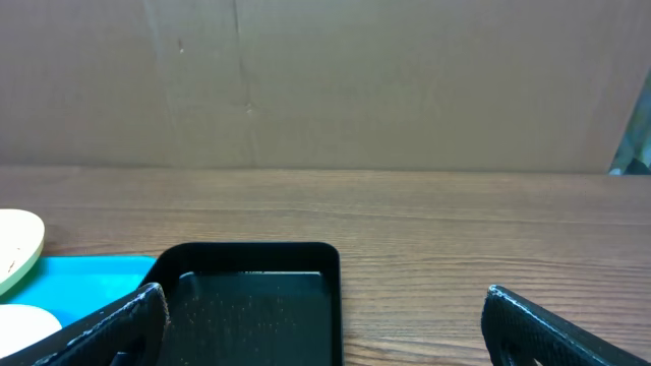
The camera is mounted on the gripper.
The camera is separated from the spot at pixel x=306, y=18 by 51.8 cm.
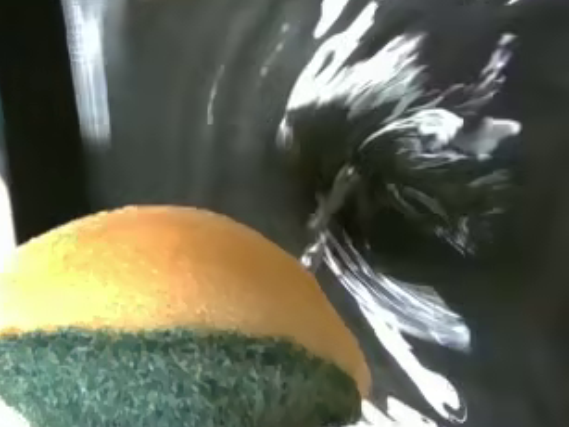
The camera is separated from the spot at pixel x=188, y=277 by 6.8 cm.
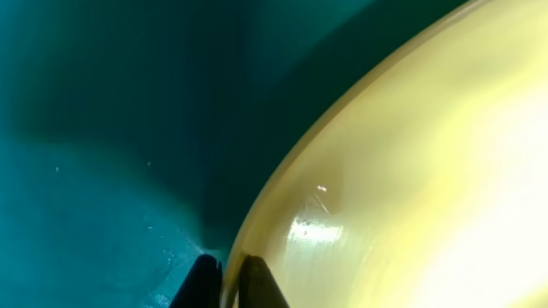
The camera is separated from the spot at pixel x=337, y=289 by 10.3 cm.
